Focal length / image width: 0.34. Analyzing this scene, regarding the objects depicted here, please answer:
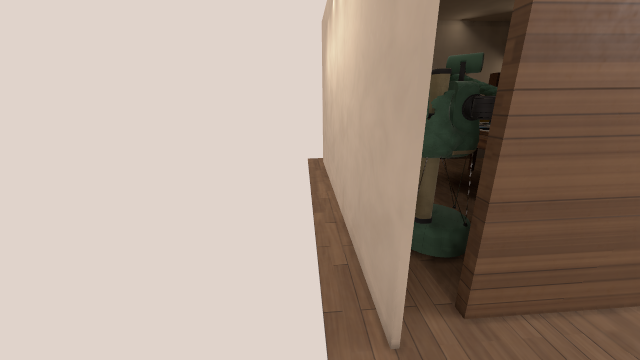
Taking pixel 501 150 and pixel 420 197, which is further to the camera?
pixel 420 197

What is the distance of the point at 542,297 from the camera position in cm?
120.5

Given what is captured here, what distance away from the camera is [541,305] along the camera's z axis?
4.006 ft

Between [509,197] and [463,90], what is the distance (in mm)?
749

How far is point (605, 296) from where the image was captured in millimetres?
1233

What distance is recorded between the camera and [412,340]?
3.640 feet

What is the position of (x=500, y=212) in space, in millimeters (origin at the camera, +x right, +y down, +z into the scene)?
(775, 139, 1037)

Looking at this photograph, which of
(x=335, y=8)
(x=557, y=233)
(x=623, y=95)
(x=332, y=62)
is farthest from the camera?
(x=332, y=62)

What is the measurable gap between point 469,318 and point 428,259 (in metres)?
0.483

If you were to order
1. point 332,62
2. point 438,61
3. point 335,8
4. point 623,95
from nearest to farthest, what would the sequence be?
point 623,95
point 335,8
point 332,62
point 438,61

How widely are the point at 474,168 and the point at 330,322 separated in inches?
146.61

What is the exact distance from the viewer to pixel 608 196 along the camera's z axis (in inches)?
41.38

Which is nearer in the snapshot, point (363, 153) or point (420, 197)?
point (363, 153)

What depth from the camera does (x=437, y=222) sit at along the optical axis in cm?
172.2

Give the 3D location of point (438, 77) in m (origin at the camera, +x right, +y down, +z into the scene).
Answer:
(0.709, -0.613, 1.446)

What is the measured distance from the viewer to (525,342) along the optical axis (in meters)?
1.093

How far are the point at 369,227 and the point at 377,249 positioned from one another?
0.163 metres

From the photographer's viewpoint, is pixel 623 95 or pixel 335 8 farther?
pixel 335 8

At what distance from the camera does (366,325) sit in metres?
1.187

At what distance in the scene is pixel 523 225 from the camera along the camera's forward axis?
106.6 cm

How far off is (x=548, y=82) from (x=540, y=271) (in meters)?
0.865

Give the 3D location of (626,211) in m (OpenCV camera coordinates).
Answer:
(1.372, 0.141, 1.082)

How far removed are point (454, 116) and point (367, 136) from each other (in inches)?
24.03
